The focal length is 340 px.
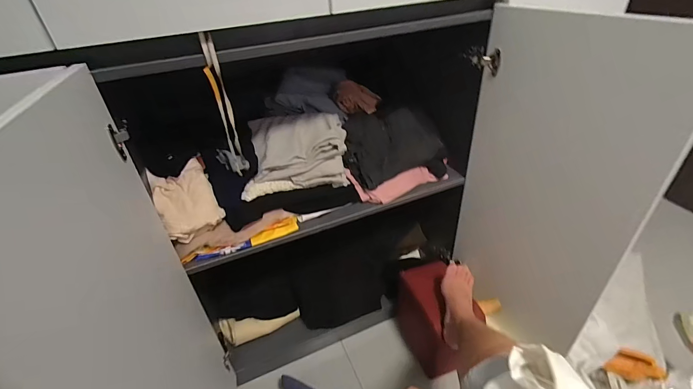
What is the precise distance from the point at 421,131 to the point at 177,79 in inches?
26.35

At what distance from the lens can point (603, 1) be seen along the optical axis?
0.92 m

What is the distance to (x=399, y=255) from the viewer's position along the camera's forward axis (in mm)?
1351

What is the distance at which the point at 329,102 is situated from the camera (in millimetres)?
1038

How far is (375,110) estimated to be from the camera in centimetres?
104.1

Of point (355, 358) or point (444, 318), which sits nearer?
point (444, 318)

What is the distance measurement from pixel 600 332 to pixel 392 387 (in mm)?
635

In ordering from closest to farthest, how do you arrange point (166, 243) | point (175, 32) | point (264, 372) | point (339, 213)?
point (175, 32) < point (166, 243) < point (339, 213) < point (264, 372)

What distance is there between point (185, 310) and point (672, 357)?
177.7cm

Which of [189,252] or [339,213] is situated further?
[339,213]

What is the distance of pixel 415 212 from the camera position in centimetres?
135.8

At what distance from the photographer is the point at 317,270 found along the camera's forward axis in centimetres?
122.0

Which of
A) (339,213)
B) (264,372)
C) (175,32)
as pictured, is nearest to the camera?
(175,32)

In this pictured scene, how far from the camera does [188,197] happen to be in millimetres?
783

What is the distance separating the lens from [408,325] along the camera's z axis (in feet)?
3.92

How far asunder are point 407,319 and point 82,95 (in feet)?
3.52

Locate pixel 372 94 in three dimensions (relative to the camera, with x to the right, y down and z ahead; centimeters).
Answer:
(7.8, -30.2, 103.7)

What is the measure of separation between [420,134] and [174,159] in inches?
26.49

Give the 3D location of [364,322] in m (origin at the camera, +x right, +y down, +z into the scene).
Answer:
(0.064, 0.465, 1.250)

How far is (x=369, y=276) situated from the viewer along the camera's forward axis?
1.27 metres

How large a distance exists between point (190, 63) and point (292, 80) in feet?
1.74

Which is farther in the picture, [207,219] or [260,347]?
[260,347]

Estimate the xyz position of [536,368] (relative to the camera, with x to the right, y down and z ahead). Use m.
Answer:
(0.244, 0.224, 0.441)
